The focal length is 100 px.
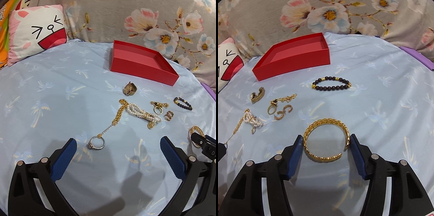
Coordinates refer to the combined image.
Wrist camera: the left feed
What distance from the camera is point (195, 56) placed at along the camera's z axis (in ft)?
1.425

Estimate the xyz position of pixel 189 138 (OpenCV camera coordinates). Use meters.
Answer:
(0.172, 0.067, 0.159)

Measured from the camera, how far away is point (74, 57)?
1.126 feet

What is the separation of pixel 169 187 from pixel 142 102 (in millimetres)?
178

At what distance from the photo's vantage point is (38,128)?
0.425ft

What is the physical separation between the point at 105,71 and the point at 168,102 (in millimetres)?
201

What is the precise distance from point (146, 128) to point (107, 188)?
0.117 metres

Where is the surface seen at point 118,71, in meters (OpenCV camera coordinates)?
(0.030, -0.111, 0.298)

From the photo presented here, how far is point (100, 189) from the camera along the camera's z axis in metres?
0.091

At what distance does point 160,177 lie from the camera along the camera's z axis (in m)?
0.105

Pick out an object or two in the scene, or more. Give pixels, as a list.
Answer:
- cartoon-face cushion (38, 35)
- open red box (142, 62)
- gold chain (119, 112)

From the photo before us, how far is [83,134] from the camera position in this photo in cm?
14.1

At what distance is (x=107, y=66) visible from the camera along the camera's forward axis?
32.0 cm

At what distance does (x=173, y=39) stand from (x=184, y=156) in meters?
0.668

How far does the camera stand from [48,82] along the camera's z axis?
210mm

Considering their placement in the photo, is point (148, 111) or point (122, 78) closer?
point (148, 111)

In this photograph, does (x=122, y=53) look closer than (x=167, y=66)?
No

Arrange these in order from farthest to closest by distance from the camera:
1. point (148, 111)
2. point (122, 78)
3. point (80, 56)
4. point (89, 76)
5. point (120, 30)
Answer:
point (120, 30) → point (80, 56) → point (122, 78) → point (89, 76) → point (148, 111)
